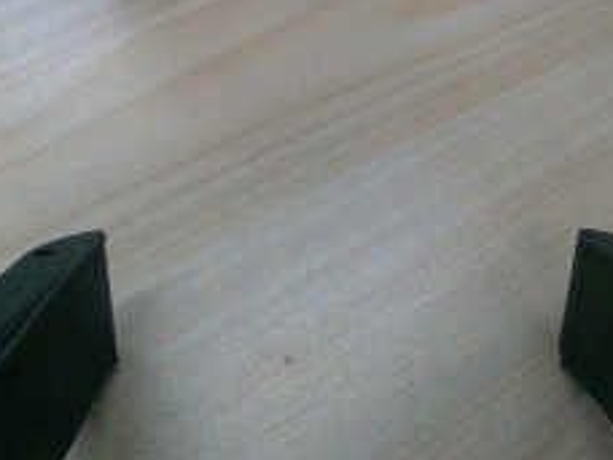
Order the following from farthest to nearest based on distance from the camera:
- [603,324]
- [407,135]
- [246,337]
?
1. [407,135]
2. [246,337]
3. [603,324]

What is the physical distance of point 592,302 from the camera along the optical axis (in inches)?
3.32

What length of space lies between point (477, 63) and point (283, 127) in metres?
0.05

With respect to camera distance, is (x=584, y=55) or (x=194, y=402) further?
(x=584, y=55)

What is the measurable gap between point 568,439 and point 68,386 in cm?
7.9

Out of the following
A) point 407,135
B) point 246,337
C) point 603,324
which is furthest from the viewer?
point 407,135

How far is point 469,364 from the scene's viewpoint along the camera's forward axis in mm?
103

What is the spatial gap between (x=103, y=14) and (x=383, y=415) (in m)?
0.11

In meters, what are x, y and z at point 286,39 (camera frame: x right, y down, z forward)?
(-0.005, -0.046, 0.139)

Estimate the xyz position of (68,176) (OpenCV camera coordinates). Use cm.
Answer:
(-4.9, -1.1, 11.9)

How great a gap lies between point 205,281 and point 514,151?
0.07 metres

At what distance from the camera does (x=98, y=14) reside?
0.463 ft

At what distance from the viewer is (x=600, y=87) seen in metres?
0.13

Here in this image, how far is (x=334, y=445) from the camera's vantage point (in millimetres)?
96

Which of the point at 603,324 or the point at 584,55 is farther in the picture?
the point at 584,55

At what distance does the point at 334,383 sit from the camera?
3.95 inches

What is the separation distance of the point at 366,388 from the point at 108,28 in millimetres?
103

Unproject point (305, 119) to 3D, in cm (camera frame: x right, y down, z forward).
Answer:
(0.0, -2.4, 12.7)

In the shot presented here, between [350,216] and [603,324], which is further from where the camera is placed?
[350,216]

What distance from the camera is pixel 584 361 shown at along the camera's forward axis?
0.295 feet

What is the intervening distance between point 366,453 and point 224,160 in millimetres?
63

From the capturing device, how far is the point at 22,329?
6.4cm

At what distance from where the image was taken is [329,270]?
0.11 metres
